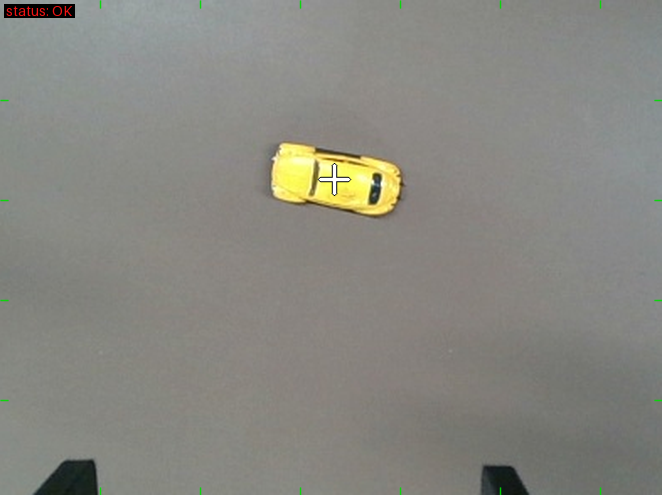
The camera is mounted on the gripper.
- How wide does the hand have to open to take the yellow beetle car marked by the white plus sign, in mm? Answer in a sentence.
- To grasp the yellow beetle car marked by the white plus sign, the gripper must open about 46 millimetres.
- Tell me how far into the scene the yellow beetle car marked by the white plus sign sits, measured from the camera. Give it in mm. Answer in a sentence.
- The camera is separated from the yellow beetle car marked by the white plus sign by 525 millimetres.
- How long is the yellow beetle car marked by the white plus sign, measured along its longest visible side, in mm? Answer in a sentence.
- The true length of the yellow beetle car marked by the white plus sign, not its pixel size, is 109 millimetres.
